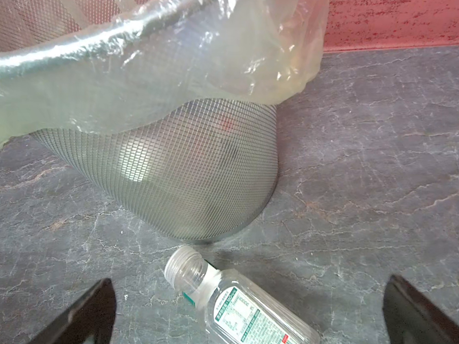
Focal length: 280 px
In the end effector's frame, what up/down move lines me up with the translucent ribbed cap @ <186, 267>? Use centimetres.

Down by 15.5 centimetres.

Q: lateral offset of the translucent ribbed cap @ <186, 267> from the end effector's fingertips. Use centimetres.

Left by 5.9 centimetres.

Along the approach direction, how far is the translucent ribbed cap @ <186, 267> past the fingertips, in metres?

About 0.138 metres.

